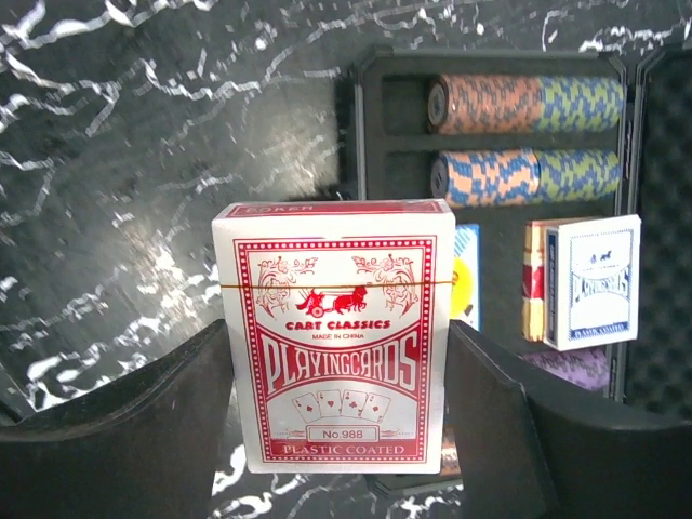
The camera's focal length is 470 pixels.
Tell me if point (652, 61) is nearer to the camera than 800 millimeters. Yes
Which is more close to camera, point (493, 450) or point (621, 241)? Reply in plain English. Point (493, 450) is closer to the camera.
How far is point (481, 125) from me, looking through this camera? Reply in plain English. Point (481, 125) sits about 321 millimeters away.
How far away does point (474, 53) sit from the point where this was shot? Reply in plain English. 320 millimeters from the camera.
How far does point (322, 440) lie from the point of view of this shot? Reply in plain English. Around 149 millimeters.
